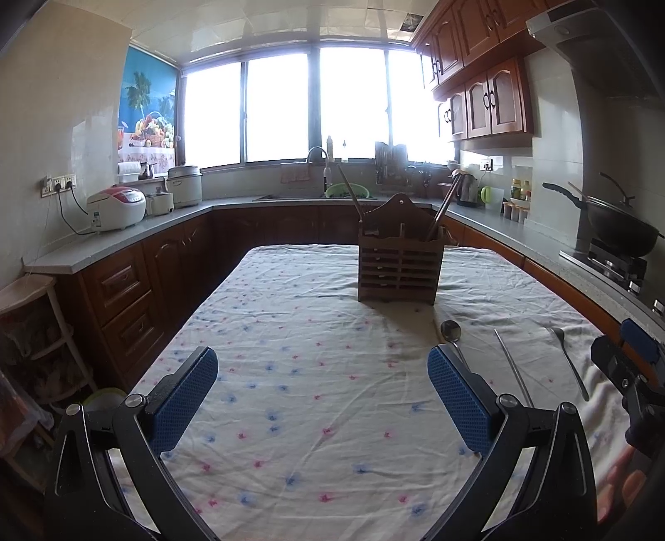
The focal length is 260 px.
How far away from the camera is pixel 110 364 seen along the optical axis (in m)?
0.686

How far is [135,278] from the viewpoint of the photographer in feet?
2.876

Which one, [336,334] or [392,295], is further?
[392,295]

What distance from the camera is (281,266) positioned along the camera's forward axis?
612mm

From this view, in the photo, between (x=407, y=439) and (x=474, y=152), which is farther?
(x=474, y=152)

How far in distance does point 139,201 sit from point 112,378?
2.771 feet

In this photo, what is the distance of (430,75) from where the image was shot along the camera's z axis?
1419 millimetres

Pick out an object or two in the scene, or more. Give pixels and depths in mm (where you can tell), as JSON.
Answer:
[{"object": "big window", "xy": [316, 108]}, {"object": "cabinets", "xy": [486, 100], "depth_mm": 971}, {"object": "wrinkled white cloth", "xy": [291, 375], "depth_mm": 280}]

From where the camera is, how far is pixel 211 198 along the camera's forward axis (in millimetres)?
2098

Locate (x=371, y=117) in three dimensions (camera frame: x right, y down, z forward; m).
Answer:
(0.452, -1.369, 1.929)

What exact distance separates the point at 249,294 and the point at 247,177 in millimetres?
1835

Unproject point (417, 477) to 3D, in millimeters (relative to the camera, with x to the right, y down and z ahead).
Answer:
(81, 169, 150)

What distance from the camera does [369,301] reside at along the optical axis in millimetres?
443

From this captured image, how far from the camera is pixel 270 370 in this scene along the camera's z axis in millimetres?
286

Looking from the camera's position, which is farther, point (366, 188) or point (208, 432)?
point (366, 188)

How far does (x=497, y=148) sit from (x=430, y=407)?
186.0 cm

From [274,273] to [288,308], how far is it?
16.3cm

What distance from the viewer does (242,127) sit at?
6.559ft
